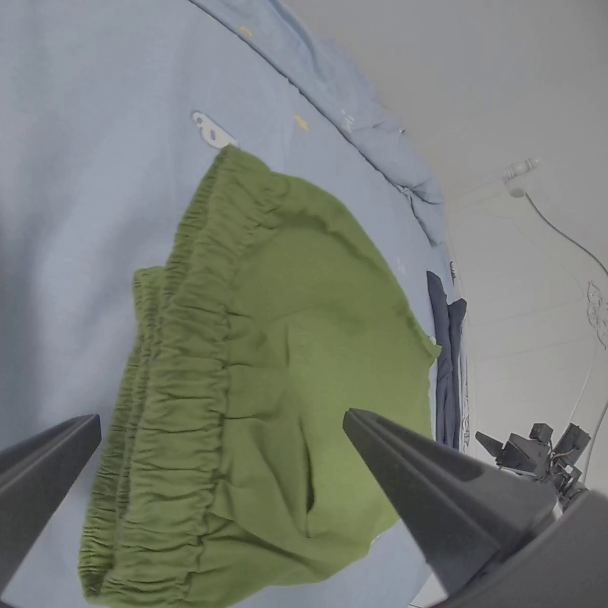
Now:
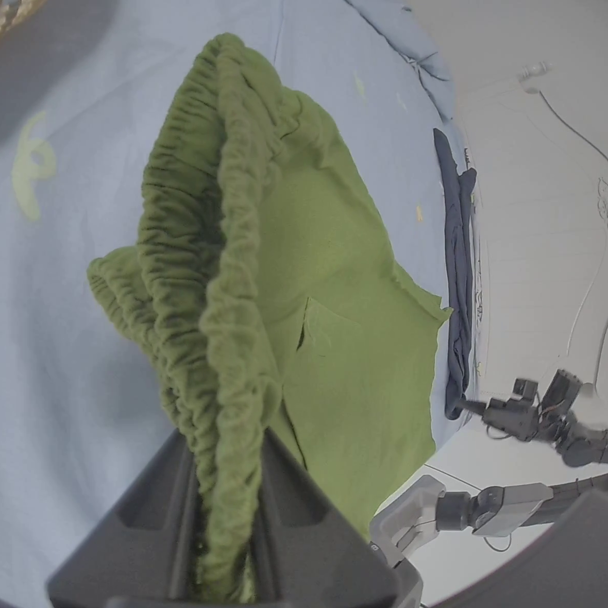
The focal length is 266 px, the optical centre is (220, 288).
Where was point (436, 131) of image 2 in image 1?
[428, 273]
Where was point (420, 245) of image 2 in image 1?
hidden
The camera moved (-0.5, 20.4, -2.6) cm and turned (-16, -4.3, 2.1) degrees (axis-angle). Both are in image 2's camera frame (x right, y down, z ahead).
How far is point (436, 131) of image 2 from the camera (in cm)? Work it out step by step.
In image 1: (428, 273)
Lens distortion: too large to triangulate
Depth by eye ≈ 50.3 cm
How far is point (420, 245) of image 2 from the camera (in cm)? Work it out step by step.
In image 1: hidden, so can't triangulate
Depth by eye ≈ 37.0 cm
